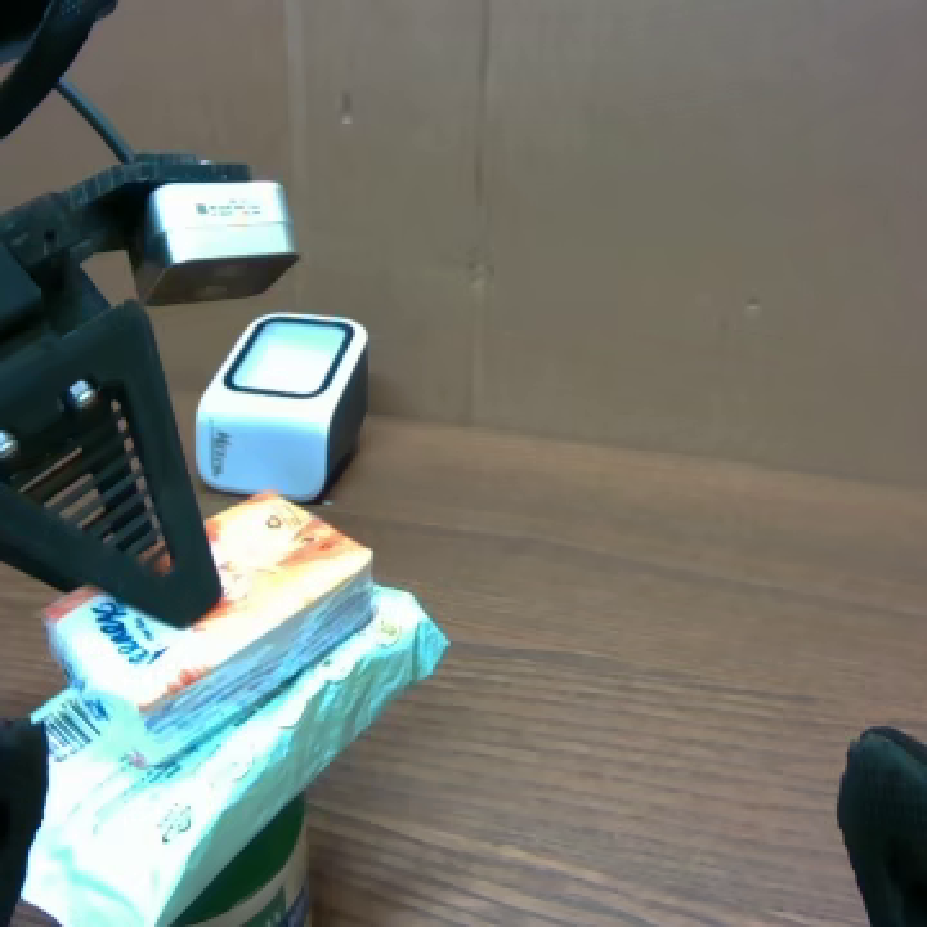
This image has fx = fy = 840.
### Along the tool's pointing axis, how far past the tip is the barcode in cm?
8.1 centimeters

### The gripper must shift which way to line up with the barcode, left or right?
Left

